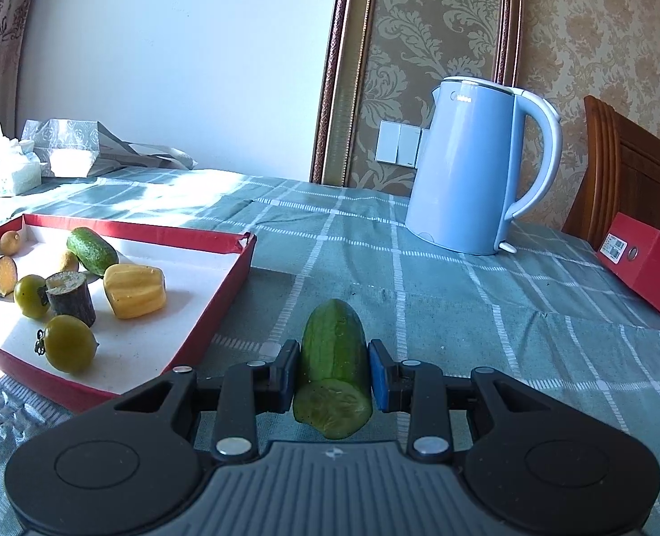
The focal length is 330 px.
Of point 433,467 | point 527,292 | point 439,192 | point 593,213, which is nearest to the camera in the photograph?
point 433,467

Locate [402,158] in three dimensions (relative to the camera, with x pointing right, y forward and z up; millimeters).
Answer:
(155, 683, 234)

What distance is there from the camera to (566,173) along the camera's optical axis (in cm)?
68.4

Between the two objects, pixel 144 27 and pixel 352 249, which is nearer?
pixel 352 249

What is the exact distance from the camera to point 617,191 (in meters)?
0.565

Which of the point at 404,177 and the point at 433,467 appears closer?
the point at 433,467

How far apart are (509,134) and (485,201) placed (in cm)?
9.6

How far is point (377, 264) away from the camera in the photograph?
355mm

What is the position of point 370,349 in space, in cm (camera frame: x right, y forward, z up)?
(1.6, 12.8, -3.2)

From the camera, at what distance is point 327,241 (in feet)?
1.296

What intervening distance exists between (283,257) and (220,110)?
0.571 m

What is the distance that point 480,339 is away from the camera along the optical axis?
251 mm

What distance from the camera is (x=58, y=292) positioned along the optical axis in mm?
171

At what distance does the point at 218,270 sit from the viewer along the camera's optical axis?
11.34 inches

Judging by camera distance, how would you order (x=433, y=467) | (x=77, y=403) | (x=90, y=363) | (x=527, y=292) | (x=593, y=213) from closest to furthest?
1. (x=433, y=467)
2. (x=77, y=403)
3. (x=90, y=363)
4. (x=527, y=292)
5. (x=593, y=213)

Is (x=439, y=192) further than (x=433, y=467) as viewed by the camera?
Yes

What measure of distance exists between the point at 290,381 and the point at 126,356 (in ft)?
0.460

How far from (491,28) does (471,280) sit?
0.610 meters

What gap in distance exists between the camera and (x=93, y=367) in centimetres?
16.4

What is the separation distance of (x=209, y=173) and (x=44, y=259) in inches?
16.87

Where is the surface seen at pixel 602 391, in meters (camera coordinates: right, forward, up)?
(0.221, 0.192, -0.101)

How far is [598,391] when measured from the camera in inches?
7.62

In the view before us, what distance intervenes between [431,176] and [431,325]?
24.5 centimetres
